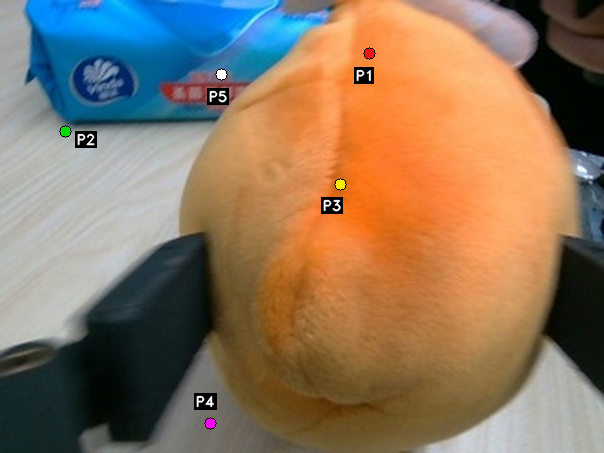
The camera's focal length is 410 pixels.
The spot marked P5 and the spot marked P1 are 205 mm apart.
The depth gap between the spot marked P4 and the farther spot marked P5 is 115 mm.
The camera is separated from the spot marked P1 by 82 mm.
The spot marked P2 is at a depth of 271 mm.
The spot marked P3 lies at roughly 72 mm from the camera.
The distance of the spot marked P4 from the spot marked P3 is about 119 mm.
